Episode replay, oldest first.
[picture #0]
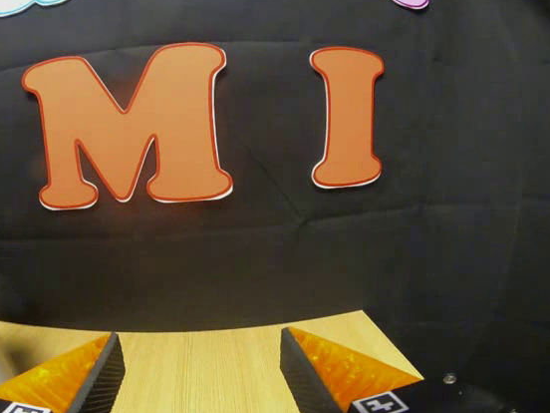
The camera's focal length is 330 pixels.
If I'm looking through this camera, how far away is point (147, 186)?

Approximately 0.555 metres.

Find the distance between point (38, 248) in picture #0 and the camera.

Approximately 0.485 metres.

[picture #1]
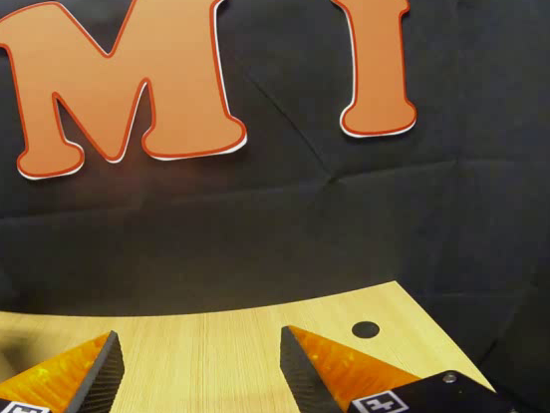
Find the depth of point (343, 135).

Approximately 0.554 metres.

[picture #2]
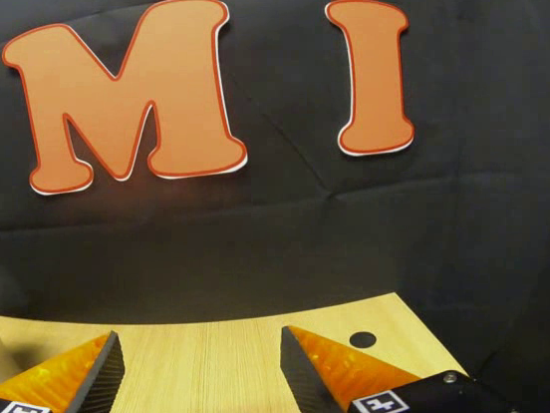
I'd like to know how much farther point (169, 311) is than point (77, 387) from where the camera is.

Approximately 0.553 metres.

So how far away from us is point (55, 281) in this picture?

Approximately 0.552 metres.

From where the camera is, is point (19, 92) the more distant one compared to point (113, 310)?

No.

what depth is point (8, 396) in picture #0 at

Approximately 0.064 metres.

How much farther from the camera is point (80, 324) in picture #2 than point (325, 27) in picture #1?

0.153 metres.

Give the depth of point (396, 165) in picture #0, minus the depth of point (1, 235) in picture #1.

0.234 metres.

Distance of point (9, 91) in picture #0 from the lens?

Approximately 0.396 metres.

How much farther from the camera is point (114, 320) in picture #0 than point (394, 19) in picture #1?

0.113 metres.

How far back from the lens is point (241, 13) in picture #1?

Approximately 0.420 metres.

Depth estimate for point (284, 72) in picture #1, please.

Approximately 0.480 metres.

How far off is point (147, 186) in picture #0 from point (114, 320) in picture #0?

Approximately 0.340 metres.

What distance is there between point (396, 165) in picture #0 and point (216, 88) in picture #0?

Approximately 0.431 metres.

